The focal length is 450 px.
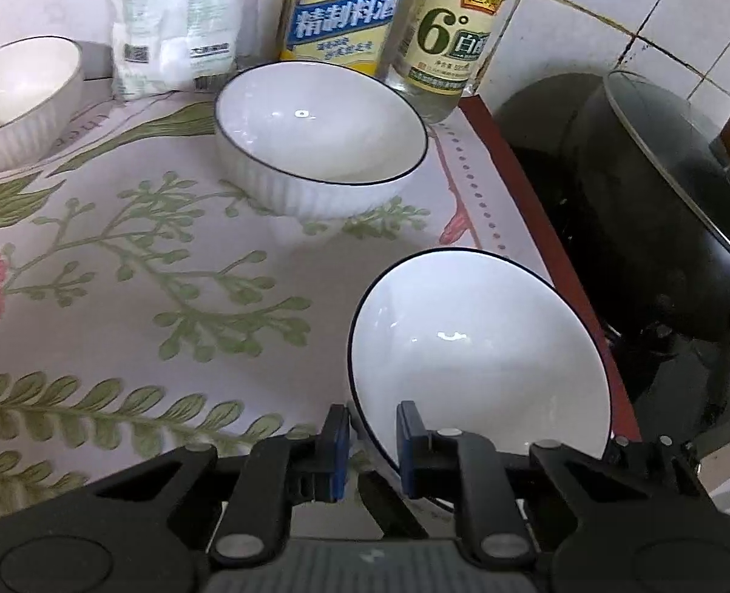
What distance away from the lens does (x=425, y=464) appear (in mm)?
101

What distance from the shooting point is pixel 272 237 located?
0.26m

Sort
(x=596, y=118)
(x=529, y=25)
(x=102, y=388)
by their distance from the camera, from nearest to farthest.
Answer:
(x=102, y=388) < (x=596, y=118) < (x=529, y=25)

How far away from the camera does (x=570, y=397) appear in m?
0.18

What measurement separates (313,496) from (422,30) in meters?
0.32

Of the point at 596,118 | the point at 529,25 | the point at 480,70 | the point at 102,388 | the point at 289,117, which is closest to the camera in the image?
the point at 102,388

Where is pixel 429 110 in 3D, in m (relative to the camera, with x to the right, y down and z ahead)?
(0.052, -0.152, 0.348)

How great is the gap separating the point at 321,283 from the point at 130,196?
0.424 ft

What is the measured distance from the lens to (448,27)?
0.928 feet

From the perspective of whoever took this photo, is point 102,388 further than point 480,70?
No

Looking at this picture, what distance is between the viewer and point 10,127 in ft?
0.59

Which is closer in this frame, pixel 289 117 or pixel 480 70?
pixel 289 117

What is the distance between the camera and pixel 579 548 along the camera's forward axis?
54 mm

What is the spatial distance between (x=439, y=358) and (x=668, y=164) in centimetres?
22.8

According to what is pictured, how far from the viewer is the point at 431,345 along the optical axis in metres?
0.20

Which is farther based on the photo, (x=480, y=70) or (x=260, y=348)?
(x=480, y=70)

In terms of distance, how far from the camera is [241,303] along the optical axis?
0.23 meters

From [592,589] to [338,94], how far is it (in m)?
0.29

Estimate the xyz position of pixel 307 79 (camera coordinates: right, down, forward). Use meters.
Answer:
(-0.037, -0.139, 0.265)

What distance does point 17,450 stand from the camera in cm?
15.6

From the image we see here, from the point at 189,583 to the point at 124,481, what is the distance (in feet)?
0.12

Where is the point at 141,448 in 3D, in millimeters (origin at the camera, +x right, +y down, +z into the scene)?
(-100, 67, 177)

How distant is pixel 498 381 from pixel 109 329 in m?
0.19
